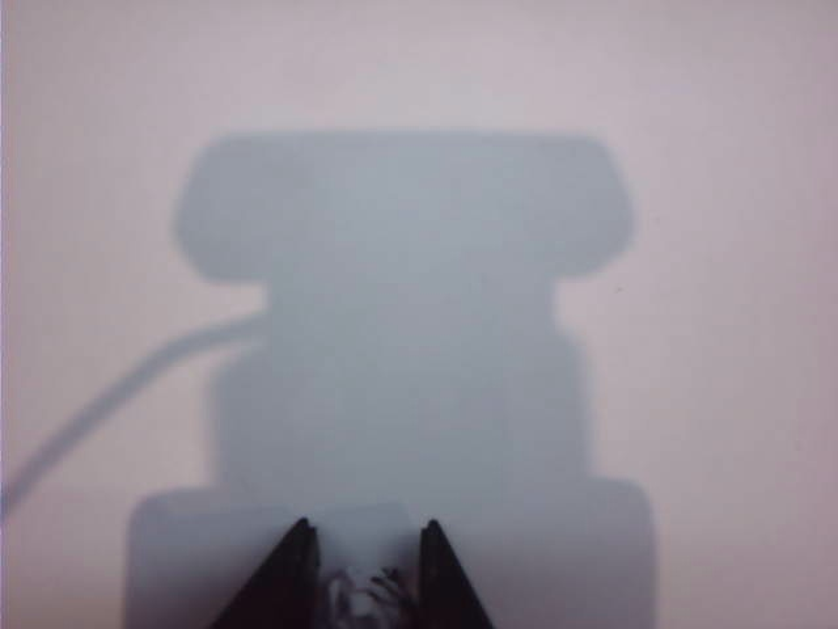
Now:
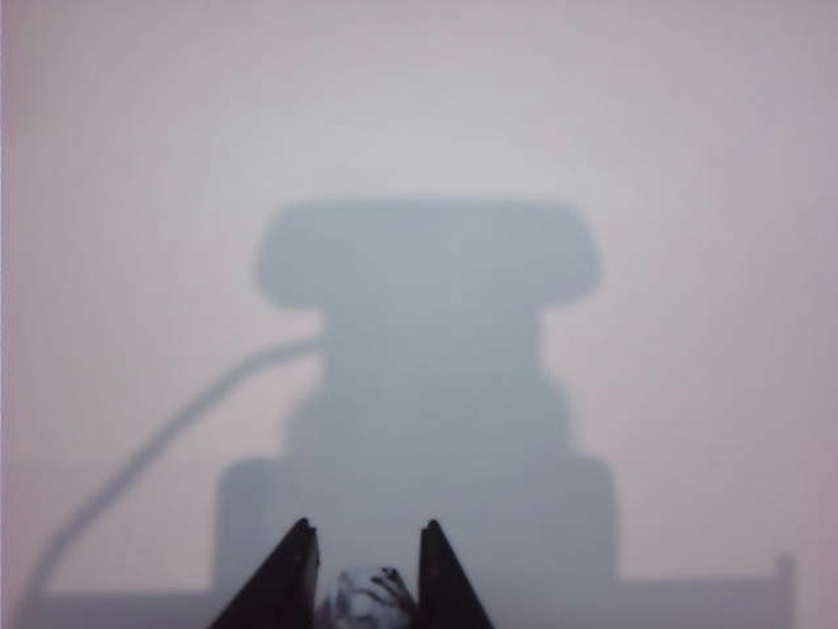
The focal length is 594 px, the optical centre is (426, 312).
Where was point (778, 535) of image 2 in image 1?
out of view
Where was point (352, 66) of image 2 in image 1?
out of view
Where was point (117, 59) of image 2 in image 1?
out of view
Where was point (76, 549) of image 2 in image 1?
out of view
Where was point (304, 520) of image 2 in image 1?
on the gripper
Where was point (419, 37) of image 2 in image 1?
out of view
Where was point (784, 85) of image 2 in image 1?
out of view
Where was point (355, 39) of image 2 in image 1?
out of view
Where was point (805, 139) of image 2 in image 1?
out of view
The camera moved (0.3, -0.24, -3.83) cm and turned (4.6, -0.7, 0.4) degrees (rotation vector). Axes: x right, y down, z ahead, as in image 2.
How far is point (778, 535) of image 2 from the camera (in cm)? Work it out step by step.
Match in image 1: out of view, so can't triangulate
Depth by eye ≈ 15.3 cm
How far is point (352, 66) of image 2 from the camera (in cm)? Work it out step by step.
Match in image 1: out of view, so can't triangulate
Depth by eye ≈ 15.7 cm
